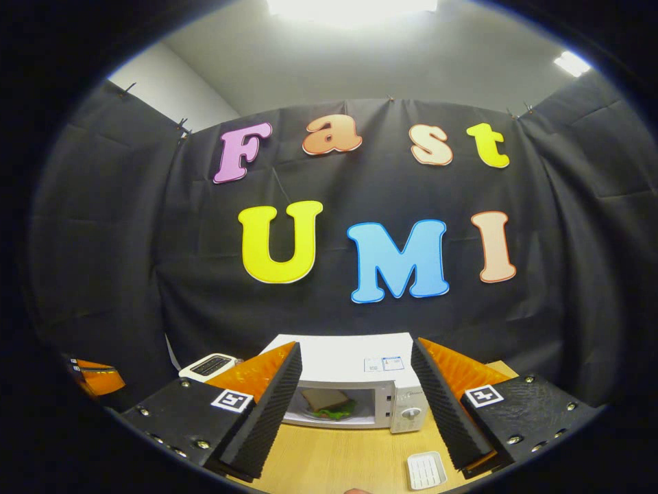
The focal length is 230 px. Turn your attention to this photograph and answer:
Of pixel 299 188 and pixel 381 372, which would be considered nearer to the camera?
pixel 381 372

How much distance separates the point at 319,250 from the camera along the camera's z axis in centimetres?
74.6

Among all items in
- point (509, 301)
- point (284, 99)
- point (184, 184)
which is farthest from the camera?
point (284, 99)

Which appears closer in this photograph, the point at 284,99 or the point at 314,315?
the point at 314,315

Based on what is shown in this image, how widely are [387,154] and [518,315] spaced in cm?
91.9

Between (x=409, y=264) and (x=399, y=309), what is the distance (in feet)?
0.58

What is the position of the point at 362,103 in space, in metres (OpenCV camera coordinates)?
(0.130, -0.755, 0.801)

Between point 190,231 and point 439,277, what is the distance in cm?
98.9

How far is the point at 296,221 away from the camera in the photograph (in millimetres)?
759

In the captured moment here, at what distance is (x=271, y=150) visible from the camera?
81.1cm

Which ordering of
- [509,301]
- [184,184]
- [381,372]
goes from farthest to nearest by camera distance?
1. [184,184]
2. [509,301]
3. [381,372]

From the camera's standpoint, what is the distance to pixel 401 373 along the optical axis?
1.214 feet

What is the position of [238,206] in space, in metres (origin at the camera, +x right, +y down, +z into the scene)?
(-0.354, -0.176, 0.790)

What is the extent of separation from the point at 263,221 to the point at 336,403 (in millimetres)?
710

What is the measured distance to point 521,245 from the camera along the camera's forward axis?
63.2 centimetres

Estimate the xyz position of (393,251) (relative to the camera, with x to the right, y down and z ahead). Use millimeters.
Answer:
(216, 17, 715)

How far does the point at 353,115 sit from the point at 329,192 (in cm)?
44.5

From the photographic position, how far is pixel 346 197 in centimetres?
75.7

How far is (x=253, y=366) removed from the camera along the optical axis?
4.23 inches

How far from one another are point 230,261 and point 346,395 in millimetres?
651

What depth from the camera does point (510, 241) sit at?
0.65 m

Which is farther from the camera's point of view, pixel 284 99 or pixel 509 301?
pixel 284 99

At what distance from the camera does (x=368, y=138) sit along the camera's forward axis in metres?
0.77
